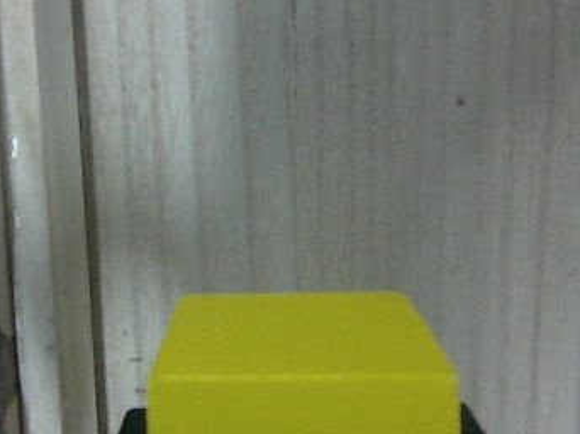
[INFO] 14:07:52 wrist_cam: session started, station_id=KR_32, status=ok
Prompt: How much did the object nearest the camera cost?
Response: I can't tell its price from the photo.

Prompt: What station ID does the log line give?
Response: The log line gives the station ID as KR_32.

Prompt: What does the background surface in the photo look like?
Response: Pale grey, streaked like wood grain

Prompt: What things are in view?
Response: A yellow block-like object, dark parts beside it, a pale grained surface and a pale strip along the left

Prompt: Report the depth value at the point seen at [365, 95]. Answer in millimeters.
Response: 204 millimeters.

